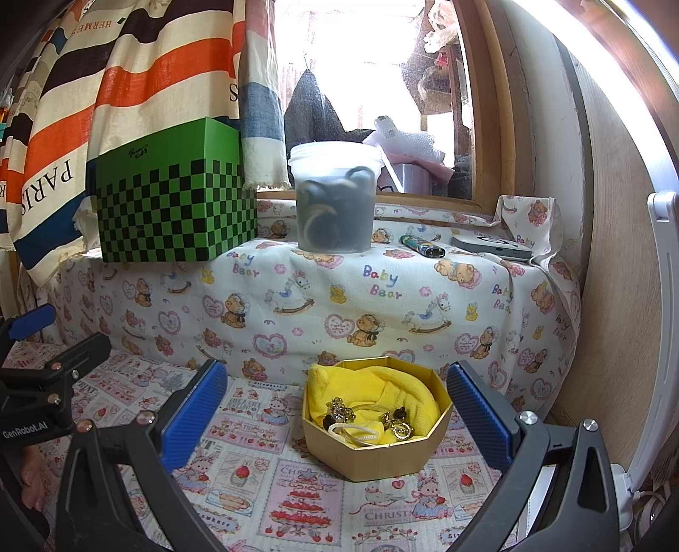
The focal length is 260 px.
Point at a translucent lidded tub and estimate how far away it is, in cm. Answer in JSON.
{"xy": [335, 198], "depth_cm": 22.6}
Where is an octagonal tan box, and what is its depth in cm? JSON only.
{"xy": [378, 450], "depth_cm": 14.1}
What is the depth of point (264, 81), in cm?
20.7
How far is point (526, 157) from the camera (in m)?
0.28
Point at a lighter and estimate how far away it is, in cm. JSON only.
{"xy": [422, 246], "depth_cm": 24.7}
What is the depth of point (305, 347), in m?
0.25
